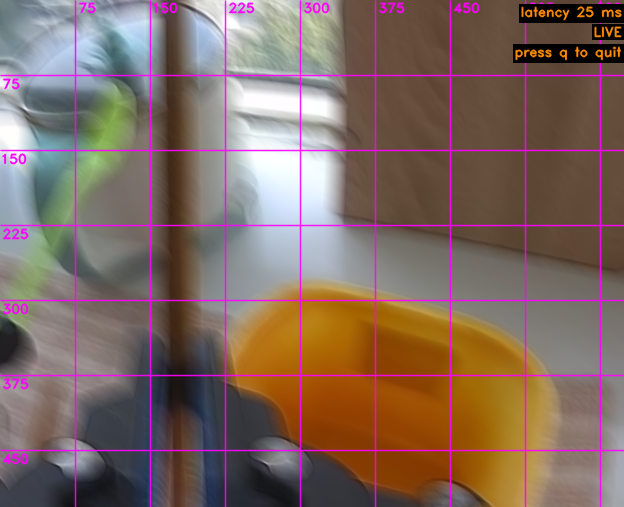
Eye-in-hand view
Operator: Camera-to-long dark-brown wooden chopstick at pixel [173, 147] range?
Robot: 113 mm
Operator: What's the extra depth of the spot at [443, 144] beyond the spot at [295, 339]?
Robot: 122 mm
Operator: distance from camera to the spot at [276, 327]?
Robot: 259 mm
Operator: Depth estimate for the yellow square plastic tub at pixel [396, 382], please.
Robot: 294 mm
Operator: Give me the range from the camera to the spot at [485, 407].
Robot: 263 mm
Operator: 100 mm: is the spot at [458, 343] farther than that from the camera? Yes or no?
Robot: yes
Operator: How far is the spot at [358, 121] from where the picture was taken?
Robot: 403 mm
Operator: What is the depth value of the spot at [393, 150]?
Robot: 411 mm
